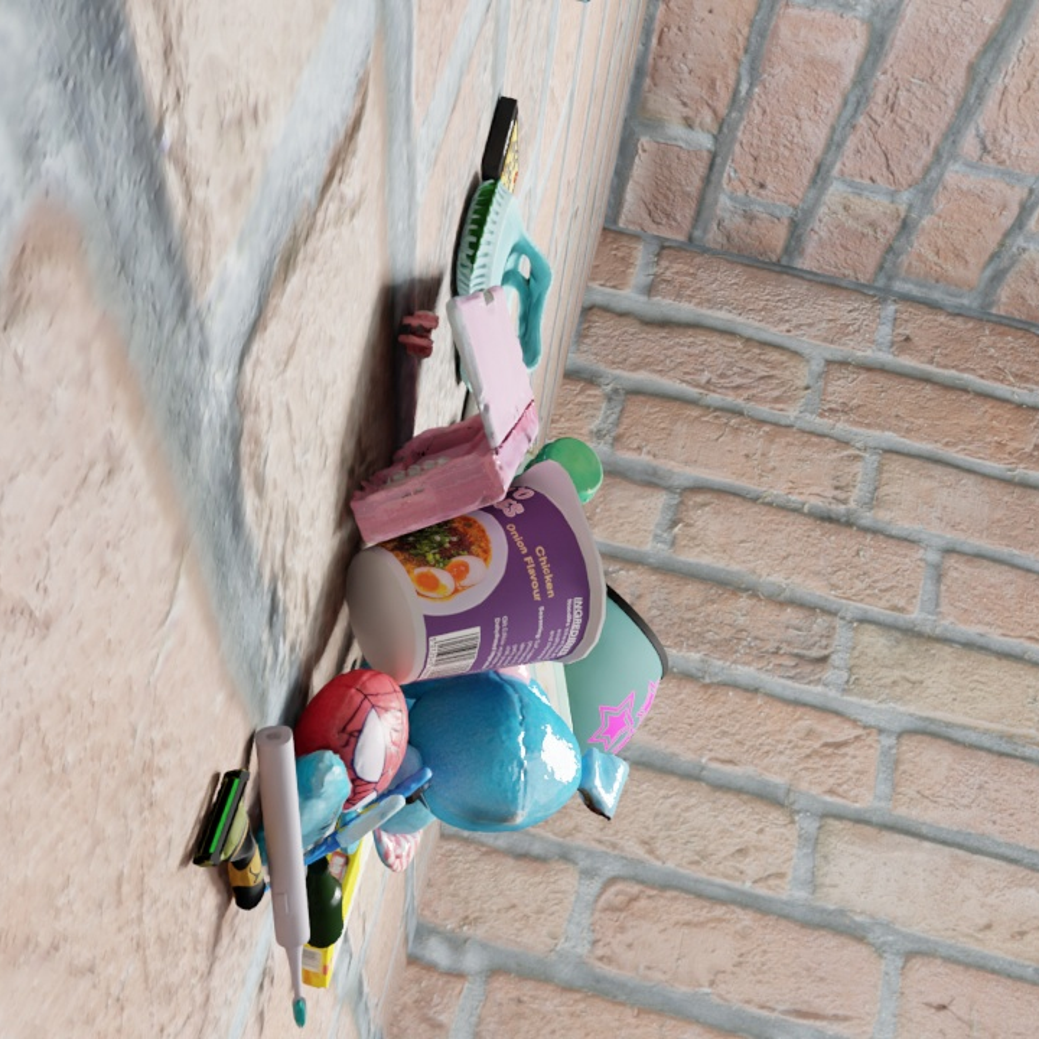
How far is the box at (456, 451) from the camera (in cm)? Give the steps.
Opposite edges: (500, 287), (370, 547)
True size ≈ 18.0 cm
Apparent size = √((500 - 370)² + (547 - 287)²) = 291 px
Focal length ≈ 1320 px
Depth = focal length × true size / apparent size = 1320 × 18.0 / 291 = 81.6 cm
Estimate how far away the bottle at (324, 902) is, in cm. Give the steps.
Opposite edges: (324, 857), (326, 947)
True size ≈ 6.3 cm
Apparent size = √((326 - 324)² + (947 - 857)²) = 90 px
Depth = focal length × true size / apparent size = 1320 × 6.3 / 90 = 92.4 cm
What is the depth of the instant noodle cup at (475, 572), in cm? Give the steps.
Opposite edges: (354, 639), (599, 552)
True size ≈ 15.8 cm
Apparent size = √((599 - 354)² + (639 - 552)²) = 260 px
Depth = focal length × true size / apparent size = 1320 × 15.8 / 260 = 80.2 cm
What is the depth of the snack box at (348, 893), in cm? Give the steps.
Opposite edges: (363, 840), (325, 989)
True size ≈ 12.3 cm
Apparent size = √((363 - 325)² + (989 - 840)²) = 154 px
Depth = focal length × true size / apparent size = 1320 × 12.3 / 154 = 105.4 cm
